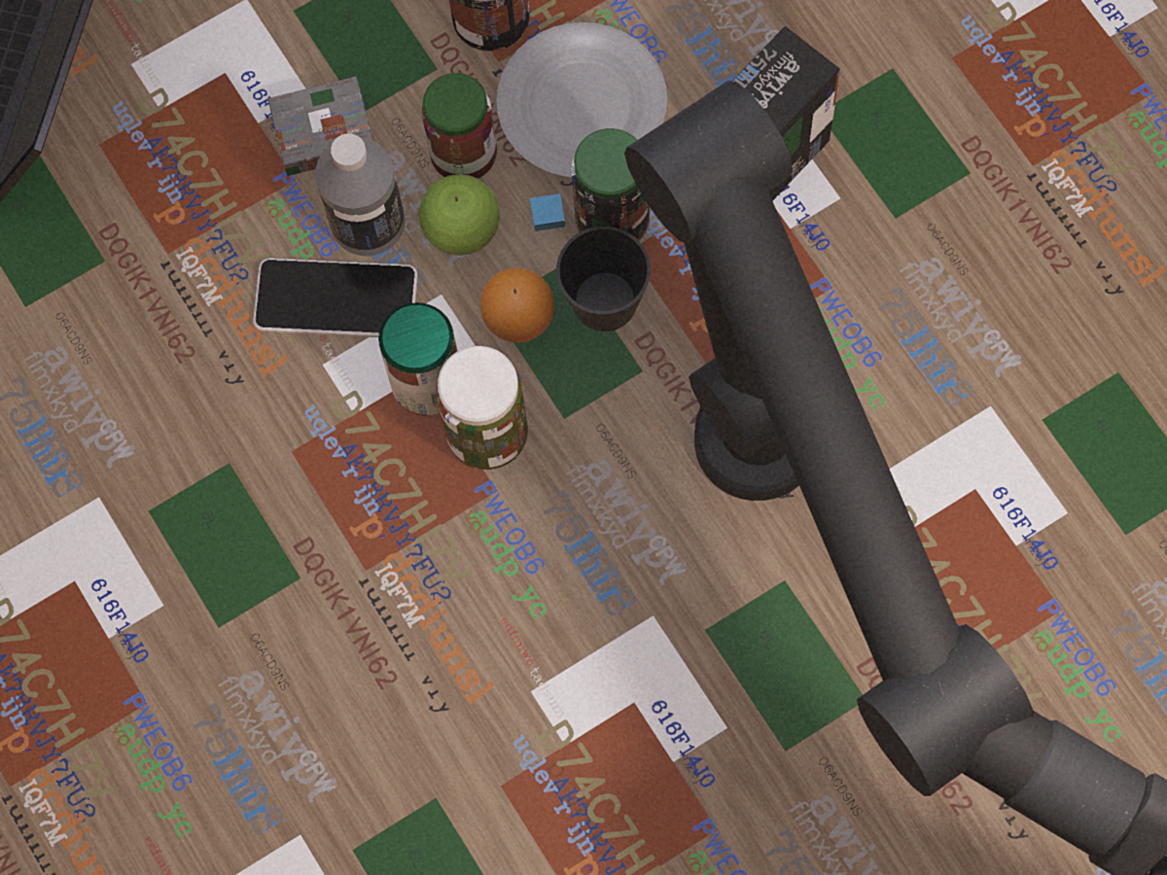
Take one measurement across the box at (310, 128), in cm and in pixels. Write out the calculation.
Physical size ~ 8.5 cm
Endpoints: (277, 137), (366, 114)
Size in pixels = sqrt((366 - 277)**2 + (137 - 114)**2) = 92 px
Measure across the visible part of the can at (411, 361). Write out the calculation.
Physical size ~ 6.4 cm
Endpoints: (385, 368), (457, 350)
Size in pixels = sqrt((457 - 385)**2 + (368 - 350)**2) = 74 px
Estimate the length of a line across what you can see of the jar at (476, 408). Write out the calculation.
Physical size ~ 7.2 cm
Endpoints: (441, 418), (522, 397)
Size in pixels = sqrt((522 - 441)**2 + (418 - 397)**2) = 84 px
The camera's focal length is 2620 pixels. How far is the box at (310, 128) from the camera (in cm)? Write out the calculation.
Depth = focal length * physical size / size in pixels = 2620 * 8.5 / 92 = 242.1 cm
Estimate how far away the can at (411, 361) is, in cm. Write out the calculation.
Depth = focal length * physical size / size in pixels = 2620 * 6.4 / 74 = 226.6 cm
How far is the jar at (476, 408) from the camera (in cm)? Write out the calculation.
Depth = focal length * physical size / size in pixels = 2620 * 7.2 / 84 = 224.6 cm
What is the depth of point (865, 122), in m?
2.460
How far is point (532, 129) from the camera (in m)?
2.458
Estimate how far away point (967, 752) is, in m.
1.839
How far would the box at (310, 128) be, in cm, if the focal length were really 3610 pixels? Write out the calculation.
Depth = focal length * physical size / size in pixels = 3610 * 8.5 / 92 = 333.5 cm
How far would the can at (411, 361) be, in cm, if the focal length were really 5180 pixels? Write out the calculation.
Depth = focal length * physical size / size in pixels = 5180 * 6.4 / 74 = 448.0 cm
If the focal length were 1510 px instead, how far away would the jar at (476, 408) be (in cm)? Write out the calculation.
Depth = focal length * physical size / size in pixels = 1510 * 7.2 / 84 = 129.4 cm
